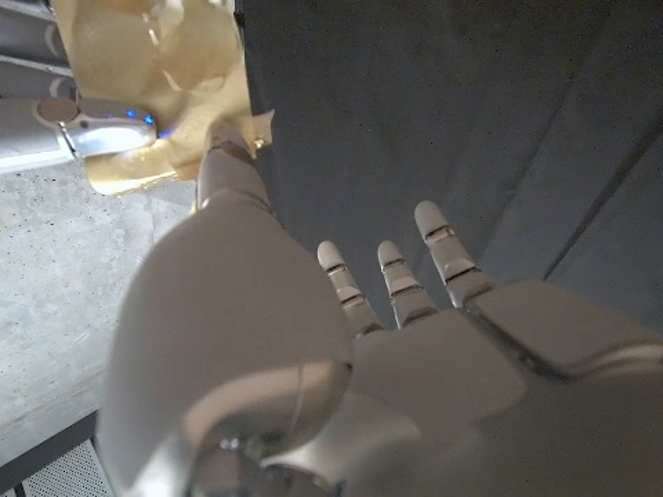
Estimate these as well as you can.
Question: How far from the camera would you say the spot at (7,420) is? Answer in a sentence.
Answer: It's about 0.896 m away.

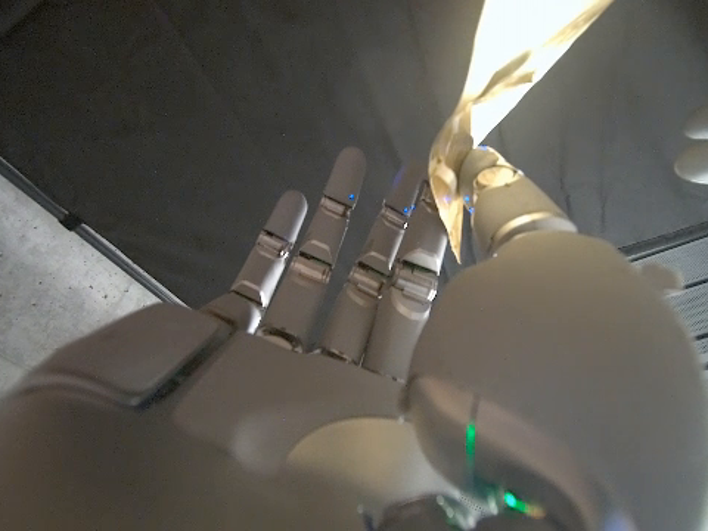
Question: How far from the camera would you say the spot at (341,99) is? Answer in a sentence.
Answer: It's about 0.517 m away.

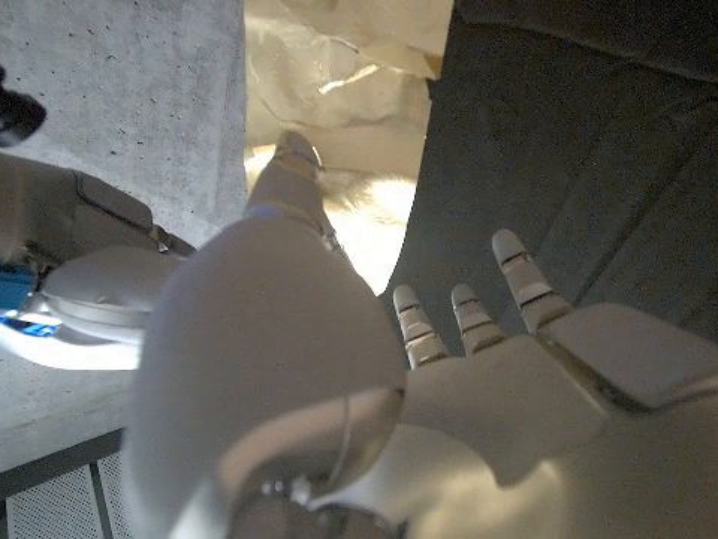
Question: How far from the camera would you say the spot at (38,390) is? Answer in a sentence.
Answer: It's about 1.022 m away.

